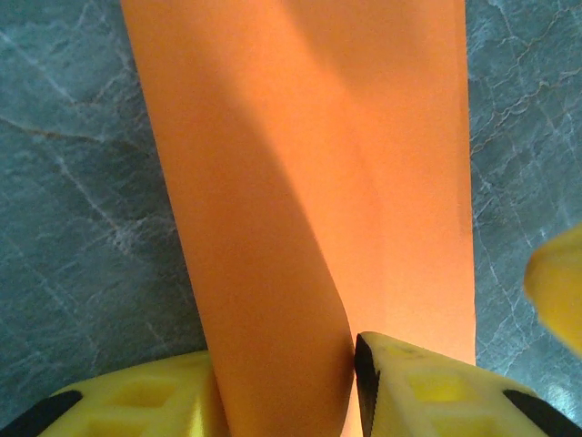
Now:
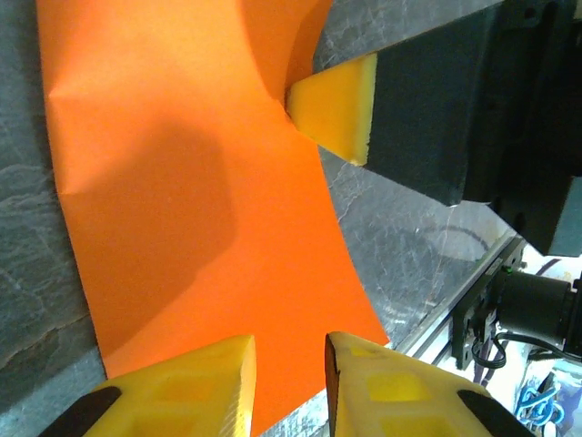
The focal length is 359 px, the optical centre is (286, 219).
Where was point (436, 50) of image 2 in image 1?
moved
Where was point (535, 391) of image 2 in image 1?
out of view
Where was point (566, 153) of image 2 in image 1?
out of view
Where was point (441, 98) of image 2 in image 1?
out of view
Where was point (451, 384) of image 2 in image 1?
on the gripper
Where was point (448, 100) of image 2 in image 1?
out of view
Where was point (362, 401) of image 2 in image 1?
on the gripper
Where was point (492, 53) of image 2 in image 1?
out of view
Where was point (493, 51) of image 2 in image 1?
out of view
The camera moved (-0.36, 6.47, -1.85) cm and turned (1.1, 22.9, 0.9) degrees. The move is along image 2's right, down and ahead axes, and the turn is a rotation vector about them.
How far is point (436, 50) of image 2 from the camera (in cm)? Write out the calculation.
Same point in image 1: it moved, so can't triangulate
Depth by eye ≈ 10.2 cm
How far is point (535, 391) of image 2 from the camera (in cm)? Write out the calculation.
Same point in image 1: out of view, so can't triangulate
Depth by eye ≈ 64.6 cm
